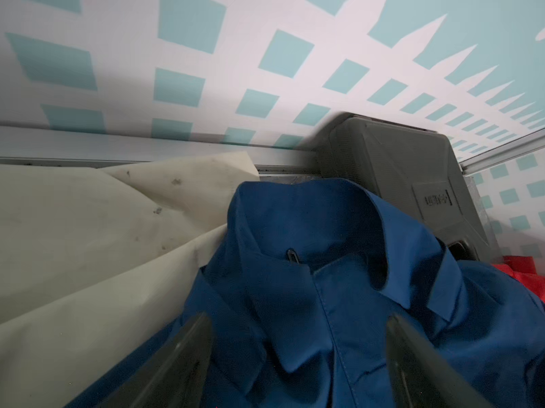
How far from the camera would you say the black case at (409, 183) is? (Unit: meters) Answer in a sentence. Answer "none" if you can't see it.
The distance from the camera to the black case at (409, 183) comes out to 0.232 m.

